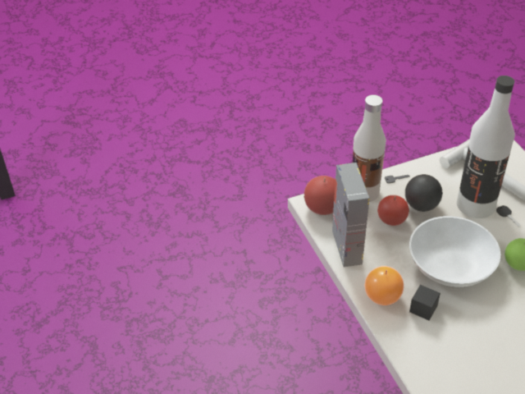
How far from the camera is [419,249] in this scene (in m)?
1.50

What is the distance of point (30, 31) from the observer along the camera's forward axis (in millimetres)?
3160

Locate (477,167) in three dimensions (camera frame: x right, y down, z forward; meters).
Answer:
(0.394, -0.055, 1.490)

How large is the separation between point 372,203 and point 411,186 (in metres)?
0.09

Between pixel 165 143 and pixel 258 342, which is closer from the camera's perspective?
pixel 258 342

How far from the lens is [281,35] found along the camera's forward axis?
311.1cm

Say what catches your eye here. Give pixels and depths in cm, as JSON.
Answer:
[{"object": "cube", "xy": [424, 302], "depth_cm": 138.3}, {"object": "key", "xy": [506, 213], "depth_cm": 157.8}]

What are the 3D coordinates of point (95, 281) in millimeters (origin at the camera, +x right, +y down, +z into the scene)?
(-465, 234, 2262)

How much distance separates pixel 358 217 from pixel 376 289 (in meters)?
0.13

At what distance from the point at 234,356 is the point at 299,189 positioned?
63.9 cm

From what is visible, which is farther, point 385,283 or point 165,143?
point 165,143

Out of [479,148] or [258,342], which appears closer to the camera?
[479,148]

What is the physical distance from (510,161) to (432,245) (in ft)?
1.02

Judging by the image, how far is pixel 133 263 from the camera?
230.7 cm

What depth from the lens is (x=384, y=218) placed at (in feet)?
5.05

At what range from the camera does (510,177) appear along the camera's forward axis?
5.302ft

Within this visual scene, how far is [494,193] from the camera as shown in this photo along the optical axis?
1531 millimetres

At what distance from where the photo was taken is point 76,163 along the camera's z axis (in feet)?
8.56
